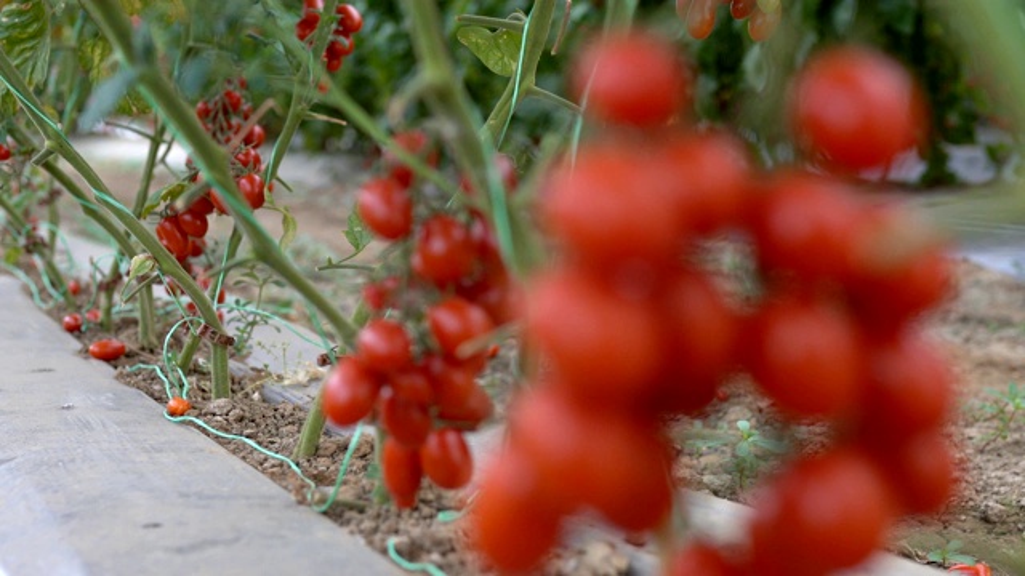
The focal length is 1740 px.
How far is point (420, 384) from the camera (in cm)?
94.3
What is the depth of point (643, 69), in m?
0.785
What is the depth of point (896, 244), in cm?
78.5
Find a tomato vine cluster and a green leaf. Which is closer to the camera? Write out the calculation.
Tomato vine cluster: at (425, 333), depth ≈ 95.2 cm
Green leaf: at (492, 47), depth ≈ 133.3 cm
Comparison: 95.2 < 133.3
Closer to the camera: tomato vine cluster
